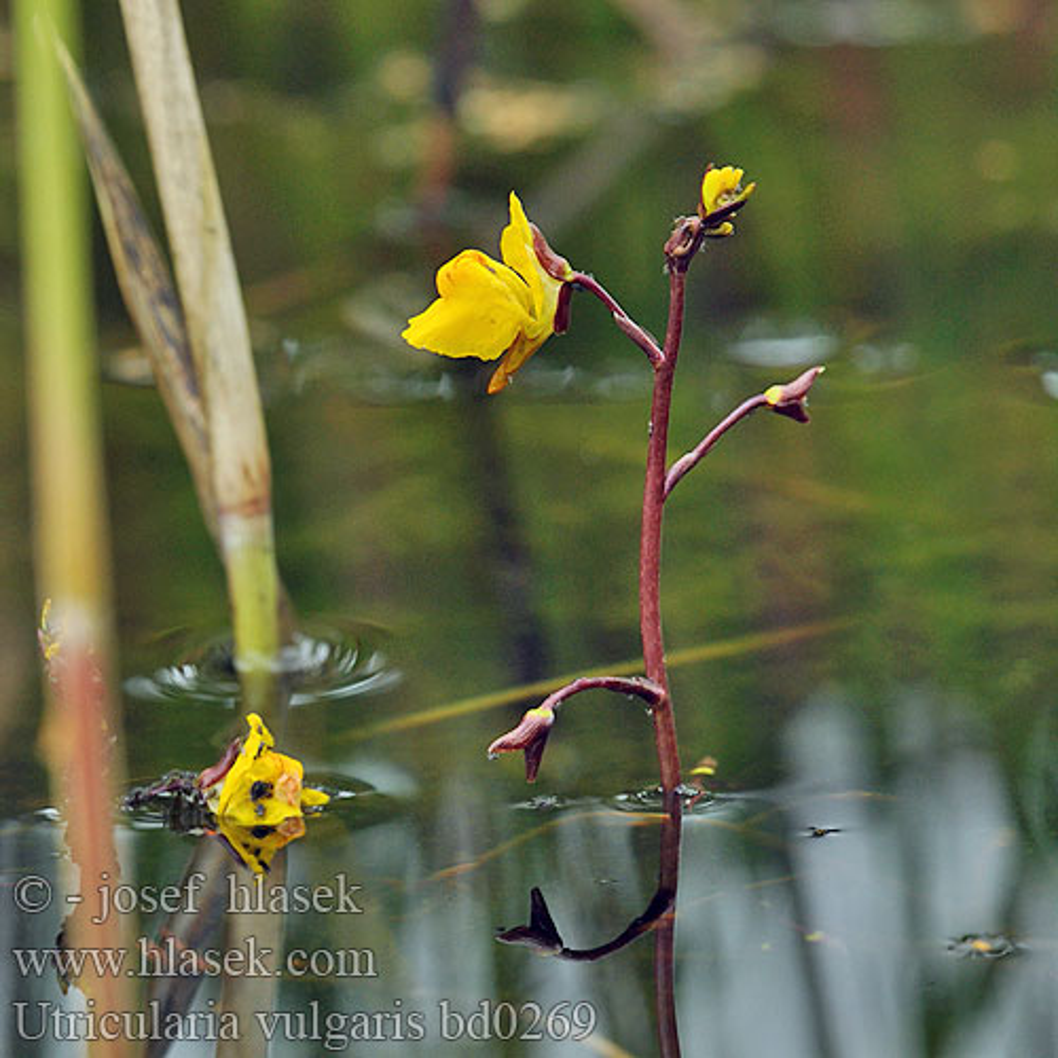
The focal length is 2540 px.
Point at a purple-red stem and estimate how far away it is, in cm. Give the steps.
Pixel: (657, 536)
Edges: (665, 790), (678, 265)
Size in pixels = √((678 - 665)² + (790 - 265)²) = 525 px
True size ≈ 6.9 cm
Depth = focal length × true size / size in pixels = 2540 × 6.9 / 525 = 33.4 cm
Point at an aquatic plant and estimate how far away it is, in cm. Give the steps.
Pixel: (540, 314)
Edges: (515, 195), (667, 792)
Size in pixels = √((667 - 515)² + (792 - 195)²) = 616 px
True size ≈ 7.7 cm
Depth = focal length × true size / size in pixels = 2540 × 7.7 / 616 = 31.8 cm
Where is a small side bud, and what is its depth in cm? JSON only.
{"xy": [527, 739], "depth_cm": 31.6}
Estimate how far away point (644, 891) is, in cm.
32.2
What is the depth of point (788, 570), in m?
0.415
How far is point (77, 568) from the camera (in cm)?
23.7
